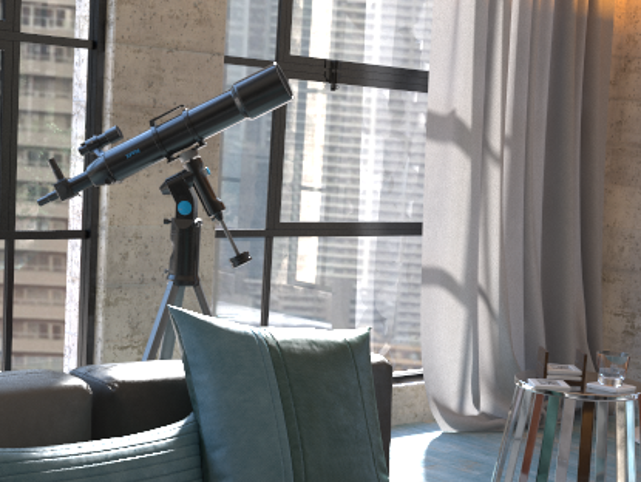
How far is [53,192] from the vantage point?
164 inches

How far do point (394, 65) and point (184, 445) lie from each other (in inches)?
119

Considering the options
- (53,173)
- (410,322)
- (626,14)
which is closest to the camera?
(53,173)

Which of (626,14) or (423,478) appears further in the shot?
(626,14)

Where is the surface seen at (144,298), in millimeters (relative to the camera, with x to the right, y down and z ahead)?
(-607, 203, 4802)

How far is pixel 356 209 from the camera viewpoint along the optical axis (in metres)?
5.55

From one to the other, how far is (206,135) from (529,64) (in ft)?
7.06

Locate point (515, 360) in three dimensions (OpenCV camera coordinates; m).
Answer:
(0.81, 0.50, 5.66)

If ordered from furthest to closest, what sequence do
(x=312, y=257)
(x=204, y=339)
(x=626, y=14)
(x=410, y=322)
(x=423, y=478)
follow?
(x=626, y=14)
(x=410, y=322)
(x=312, y=257)
(x=423, y=478)
(x=204, y=339)

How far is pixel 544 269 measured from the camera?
6.00 metres

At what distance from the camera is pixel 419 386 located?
5.82 meters

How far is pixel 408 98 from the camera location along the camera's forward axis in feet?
18.6

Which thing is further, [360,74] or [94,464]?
[360,74]

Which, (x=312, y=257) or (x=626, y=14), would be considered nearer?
(x=312, y=257)

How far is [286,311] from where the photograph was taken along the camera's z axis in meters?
5.35

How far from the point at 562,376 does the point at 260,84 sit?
4.00 ft

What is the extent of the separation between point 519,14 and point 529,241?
37.2 inches

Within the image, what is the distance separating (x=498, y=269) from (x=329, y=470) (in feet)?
9.34

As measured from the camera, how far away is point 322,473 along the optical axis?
9.50 feet

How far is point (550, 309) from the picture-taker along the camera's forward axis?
5977 mm

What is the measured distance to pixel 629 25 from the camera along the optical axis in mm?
6475

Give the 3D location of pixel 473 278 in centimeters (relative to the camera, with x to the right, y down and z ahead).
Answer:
(63, 16, 563)

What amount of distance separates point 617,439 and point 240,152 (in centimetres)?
212
